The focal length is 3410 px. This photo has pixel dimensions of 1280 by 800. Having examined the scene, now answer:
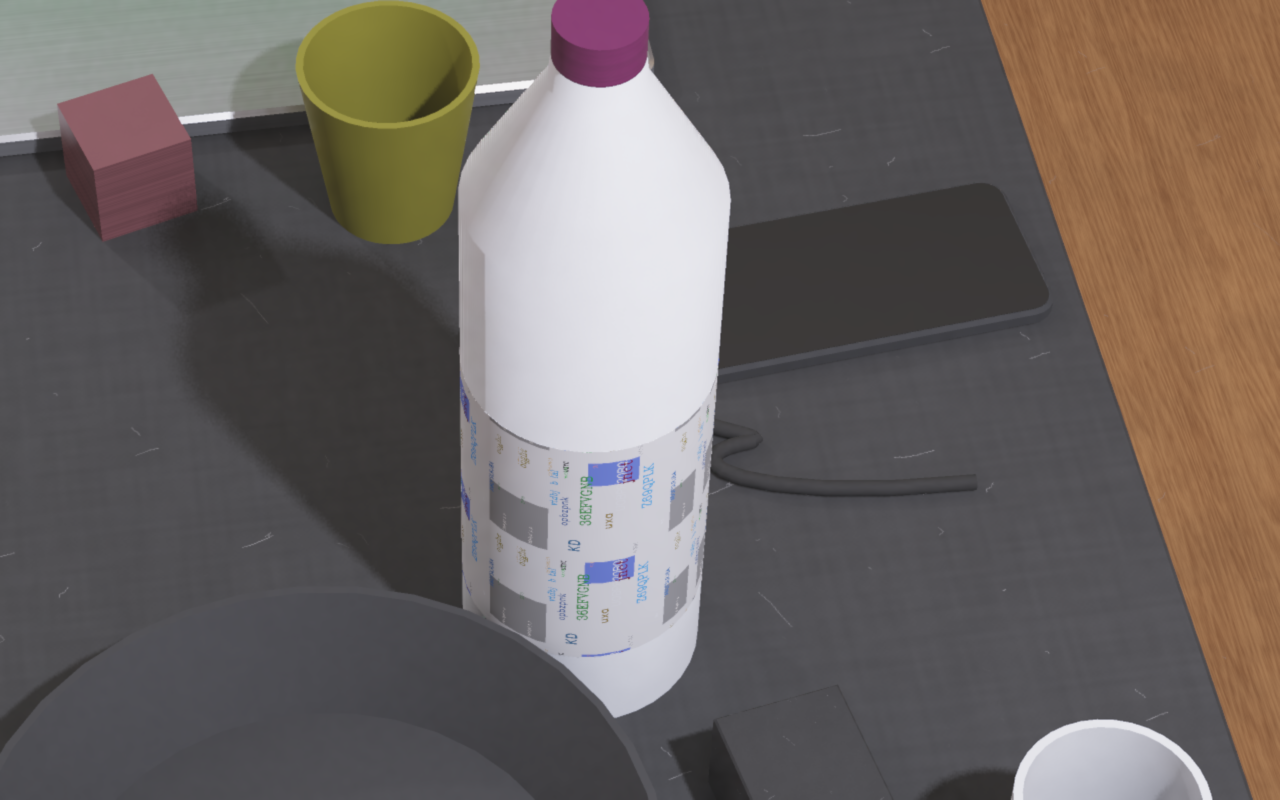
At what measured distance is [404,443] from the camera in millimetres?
1333

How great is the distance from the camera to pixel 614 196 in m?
1.062

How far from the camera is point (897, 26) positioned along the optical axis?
4.908ft

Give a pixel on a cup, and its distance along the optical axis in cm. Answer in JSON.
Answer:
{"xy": [389, 85], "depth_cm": 140.7}

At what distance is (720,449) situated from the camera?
1.328m

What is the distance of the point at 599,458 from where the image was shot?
1.135 metres

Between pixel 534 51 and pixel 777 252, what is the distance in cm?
15.0

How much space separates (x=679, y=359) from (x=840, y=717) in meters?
0.166

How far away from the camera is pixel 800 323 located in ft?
4.493

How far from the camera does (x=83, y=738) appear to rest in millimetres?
1204

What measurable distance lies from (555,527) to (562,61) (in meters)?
0.191

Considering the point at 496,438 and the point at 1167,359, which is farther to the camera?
the point at 1167,359

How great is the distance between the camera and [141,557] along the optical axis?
1292mm

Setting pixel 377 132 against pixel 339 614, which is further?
pixel 377 132

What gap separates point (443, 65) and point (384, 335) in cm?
11.5

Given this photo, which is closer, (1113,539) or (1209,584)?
(1113,539)

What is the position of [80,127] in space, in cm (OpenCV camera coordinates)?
(-22.7, -11.0, 138.1)

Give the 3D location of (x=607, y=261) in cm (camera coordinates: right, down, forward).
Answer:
(-1.0, -4.3, 106.9)
